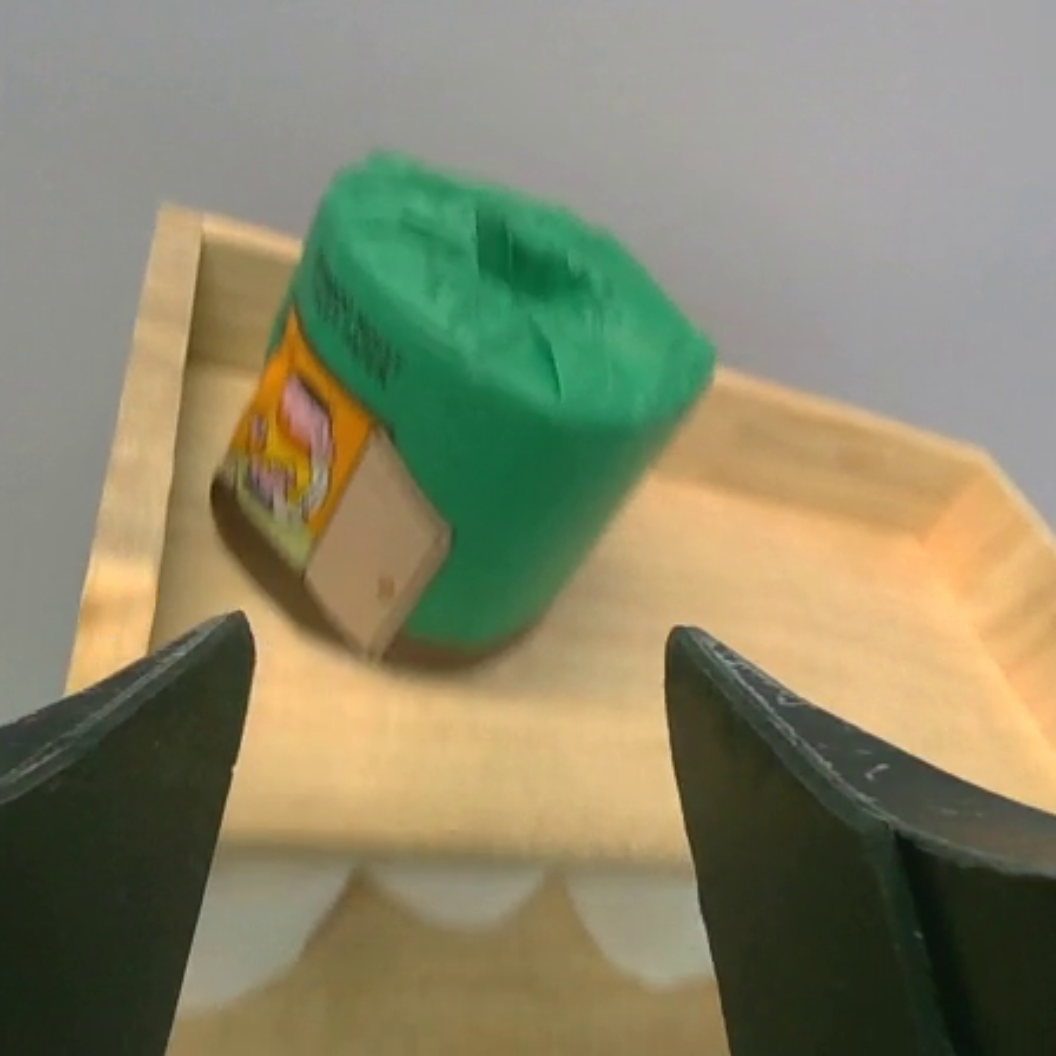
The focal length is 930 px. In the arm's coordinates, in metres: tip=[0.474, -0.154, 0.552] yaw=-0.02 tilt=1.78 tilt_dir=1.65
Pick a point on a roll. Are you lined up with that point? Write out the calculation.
Roll: at (477, 375)
Where the gripper would land, going straight down: (279, 943)
Offset right in the picture ≈ -0.002 m
Offset up in the picture ≈ 0.077 m
Picture right, in the arm's axes = (cos(yaw), sin(yaw)) = (cos(-0.02), sin(-0.02)) = (1.000, -0.020)
Picture up, in the arm's axes = (-sin(yaw), cos(yaw)) = (0.020, 1.000)
Move = offset right × picture right + offset up × picture up = -0.002 × (1.000, -0.020) + 0.077 × (0.020, 1.000) = (0.000, 0.077) m
Goal = tip + move = (0.474, -0.154) + (0.000, 0.077) = (0.474, -0.077) m
Length of the move = √(0.000² + 0.077²) = 0.077 m
Lined up (within 0.02 m)? 0.077 ≥ 0.02, so no
